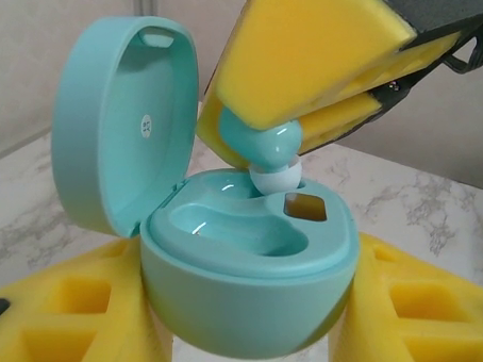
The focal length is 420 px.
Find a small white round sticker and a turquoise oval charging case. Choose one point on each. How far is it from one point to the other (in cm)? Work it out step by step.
Small white round sticker: at (147, 121), depth ≈ 9.6 cm
Turquoise oval charging case: at (249, 270), depth ≈ 5.8 cm
Gap across the image ≈ 3.2 cm
Depth gap = 9.6 − 5.8 = 3.8 cm
Total distance = √(gap across the image² + depth gap²) = √(3.2² + 3.8²) = 5.0 cm
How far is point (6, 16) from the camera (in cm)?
59.4
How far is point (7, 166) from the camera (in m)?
0.598
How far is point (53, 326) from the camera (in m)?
0.055
